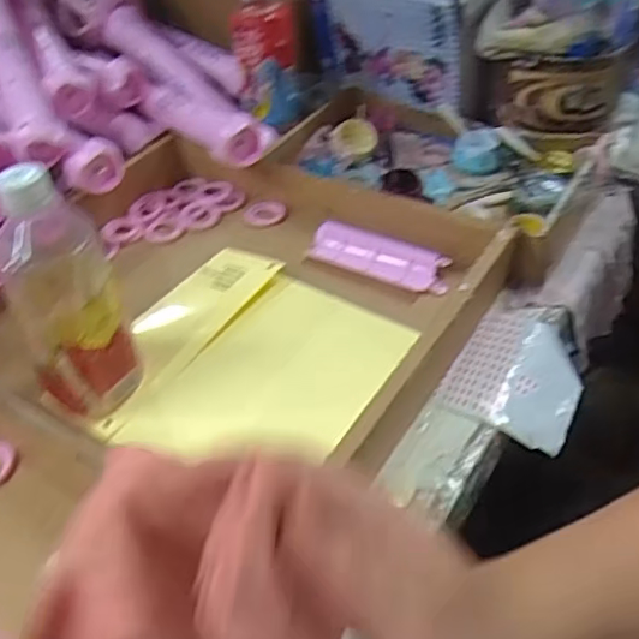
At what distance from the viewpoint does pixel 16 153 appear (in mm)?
594

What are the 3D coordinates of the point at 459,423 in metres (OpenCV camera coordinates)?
(0.096, 0.071, 0.492)

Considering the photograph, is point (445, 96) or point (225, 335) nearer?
point (225, 335)

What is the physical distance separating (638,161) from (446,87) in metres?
0.21

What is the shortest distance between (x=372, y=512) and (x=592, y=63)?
575mm

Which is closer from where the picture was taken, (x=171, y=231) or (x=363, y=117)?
(x=171, y=231)

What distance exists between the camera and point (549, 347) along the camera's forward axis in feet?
1.78

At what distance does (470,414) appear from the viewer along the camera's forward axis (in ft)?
1.63

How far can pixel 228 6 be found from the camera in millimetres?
797

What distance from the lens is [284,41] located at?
2.242 ft

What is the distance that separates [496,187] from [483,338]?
19.6 cm

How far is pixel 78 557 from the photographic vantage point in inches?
9.34

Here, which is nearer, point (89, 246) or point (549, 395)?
point (89, 246)

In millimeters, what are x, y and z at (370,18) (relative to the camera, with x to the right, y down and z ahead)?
(53, -312, 703)

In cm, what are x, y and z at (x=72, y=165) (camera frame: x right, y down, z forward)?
(-23.0, -14.4, 62.7)

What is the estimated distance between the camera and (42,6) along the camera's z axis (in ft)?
2.44

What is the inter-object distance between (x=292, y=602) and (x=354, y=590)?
2.1 cm

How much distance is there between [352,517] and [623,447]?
84.5 cm

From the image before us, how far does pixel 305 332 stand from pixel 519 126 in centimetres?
33.0

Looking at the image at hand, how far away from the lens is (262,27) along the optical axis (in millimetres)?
660

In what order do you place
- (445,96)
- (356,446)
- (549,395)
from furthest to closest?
(445,96)
(549,395)
(356,446)

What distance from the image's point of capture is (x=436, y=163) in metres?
0.75

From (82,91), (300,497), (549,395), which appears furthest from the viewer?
(82,91)
